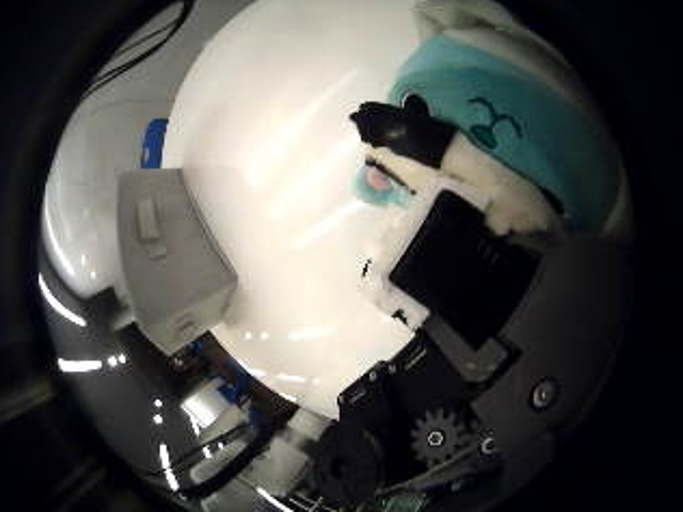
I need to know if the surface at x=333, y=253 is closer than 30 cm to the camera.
yes
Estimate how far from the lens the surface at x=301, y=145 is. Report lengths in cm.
11.9 cm
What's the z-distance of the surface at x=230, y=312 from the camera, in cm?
28.6 cm
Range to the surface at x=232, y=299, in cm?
25.9 cm
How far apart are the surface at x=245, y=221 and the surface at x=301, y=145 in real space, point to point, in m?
0.116 m
